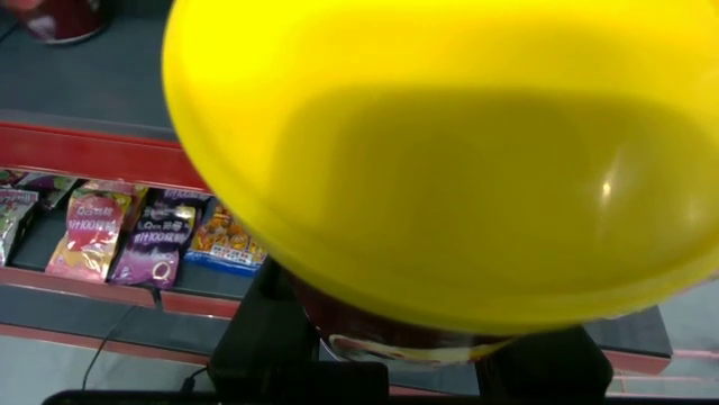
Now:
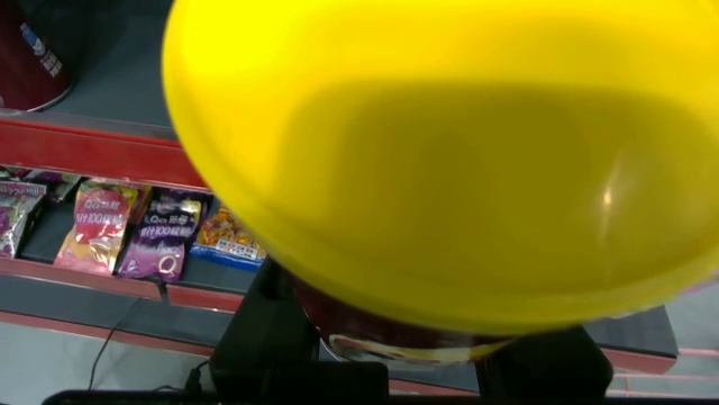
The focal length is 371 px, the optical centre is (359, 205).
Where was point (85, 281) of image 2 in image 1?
[77, 289]
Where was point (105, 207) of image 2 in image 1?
[97, 214]
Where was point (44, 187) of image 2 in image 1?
[35, 193]
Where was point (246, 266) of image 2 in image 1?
[241, 271]
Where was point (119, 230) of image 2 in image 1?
[112, 236]
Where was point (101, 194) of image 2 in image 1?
[94, 200]
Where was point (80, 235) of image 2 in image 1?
[72, 242]
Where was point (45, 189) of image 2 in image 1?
[37, 196]
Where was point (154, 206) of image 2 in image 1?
[148, 212]
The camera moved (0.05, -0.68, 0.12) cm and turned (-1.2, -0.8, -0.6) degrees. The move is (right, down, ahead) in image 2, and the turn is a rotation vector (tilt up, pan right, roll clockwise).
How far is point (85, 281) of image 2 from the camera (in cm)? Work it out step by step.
Same point in image 1: (77, 289)
Lens distortion: small
Corrected for the turn = (77, 289) rotated by (1.2, 0.8, 0.6) degrees = (85, 277)
Disparity in y = 277 - 281 = -4 px, too small to triangulate
Estimated depth ~ 67.1 cm
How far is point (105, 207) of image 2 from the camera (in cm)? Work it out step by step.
Same point in image 1: (97, 214)
Lens distortion: small
Corrected for the turn = (97, 214) rotated by (1.2, 0.8, 0.6) degrees = (105, 203)
Disparity in y = 203 - 207 = -4 px, too small to triangulate
Estimated depth ~ 67.9 cm
